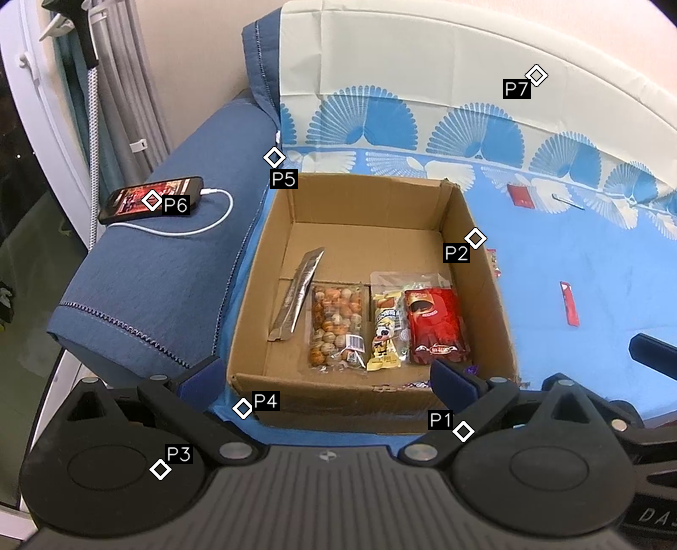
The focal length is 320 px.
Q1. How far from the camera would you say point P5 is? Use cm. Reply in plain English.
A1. 67.7 cm or so.

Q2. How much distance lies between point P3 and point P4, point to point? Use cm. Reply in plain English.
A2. 34.7 cm or so.

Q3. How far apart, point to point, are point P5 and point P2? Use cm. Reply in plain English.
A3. Roughly 48.9 cm in a straight line.

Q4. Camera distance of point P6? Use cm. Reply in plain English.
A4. Maybe 37.9 cm.

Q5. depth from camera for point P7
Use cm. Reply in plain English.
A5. It's 52.9 cm away.

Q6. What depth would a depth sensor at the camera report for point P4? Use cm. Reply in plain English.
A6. 36.4 cm, roughly.

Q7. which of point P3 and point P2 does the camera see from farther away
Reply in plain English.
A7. It would be point P2.

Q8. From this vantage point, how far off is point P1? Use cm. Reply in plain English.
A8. 6.6 cm, roughly.

